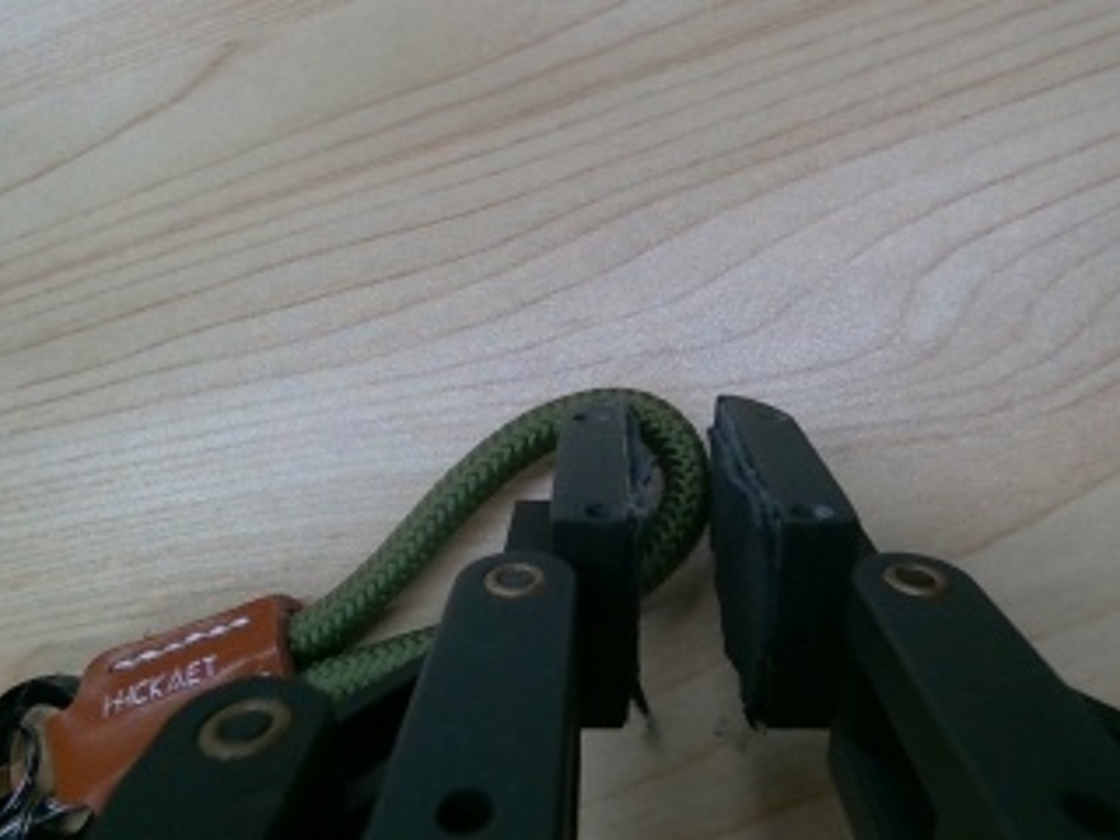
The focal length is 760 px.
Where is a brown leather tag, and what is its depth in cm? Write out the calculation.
Pixel: (152, 673)
Endpoints: (53, 766), (286, 598)
Span in pixels = sqrt((286 - 53)**2 + (766 - 598)**2) = 287 px
Actual span ~ 3.9 cm
Depth = focal length * actual span / span in pixels = 760 * 3.9 / 287 = 10.3 cm
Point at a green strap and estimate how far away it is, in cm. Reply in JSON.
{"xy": [330, 621], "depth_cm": 10.5}
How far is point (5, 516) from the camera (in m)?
0.126
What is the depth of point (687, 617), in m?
0.110
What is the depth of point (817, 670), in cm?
7.6
